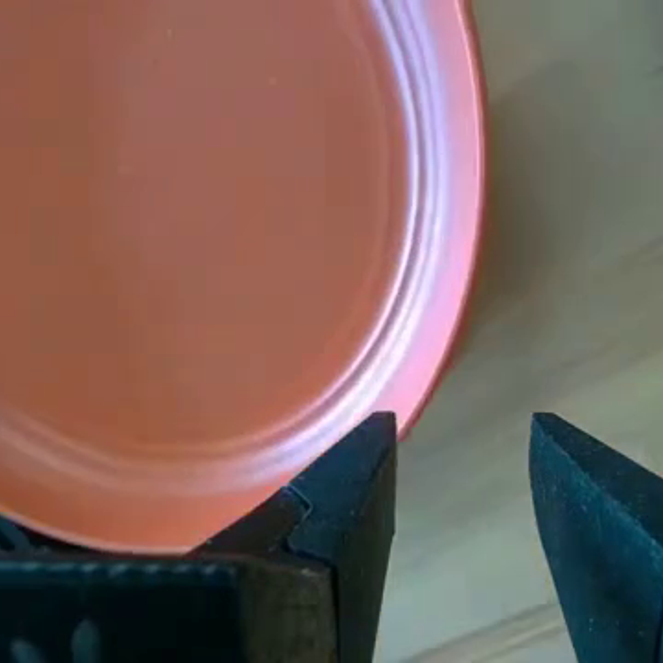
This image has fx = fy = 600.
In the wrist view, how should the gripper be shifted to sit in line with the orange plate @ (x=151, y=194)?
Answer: Left by 8.0 centimeters and up by 3.7 centimeters
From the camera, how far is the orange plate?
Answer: 15.6 centimeters
